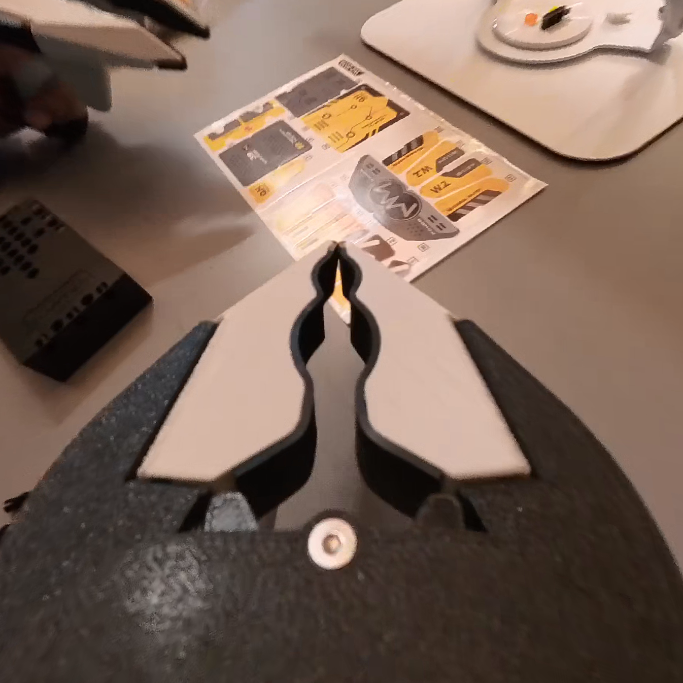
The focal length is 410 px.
What's the depth to the spot at pixel (298, 208), in centimeters?
=> 22.5 centimeters
What's the distance to the spot at pixel (385, 286) from the camera position, in centimeters?
=> 10.8 centimeters
What depth does the camera see the spot at pixel (512, 313) at, in centimeters?
=> 17.8 centimeters
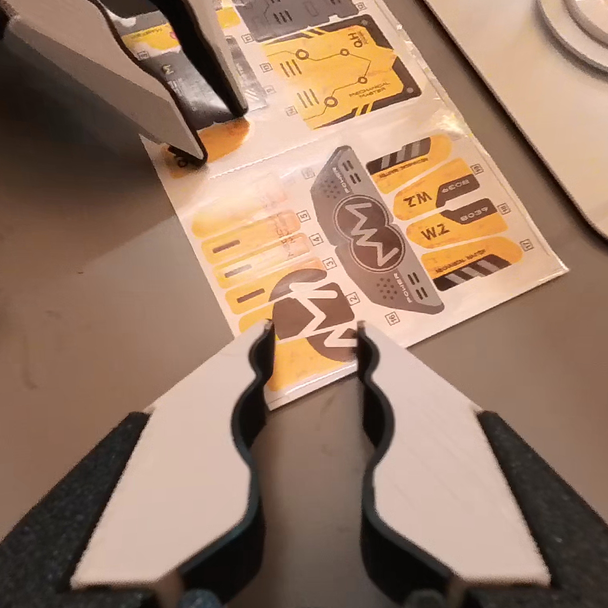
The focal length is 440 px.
What's the depth to the spot at pixel (521, 595), in centimeters?
=> 5.4 centimeters
What's the distance to the spot at pixel (489, 452) from the camera position, in centimeters?
=> 8.0 centimeters
What depth does the camera see the spot at pixel (172, 13) at, in centimeters?
=> 17.3 centimeters
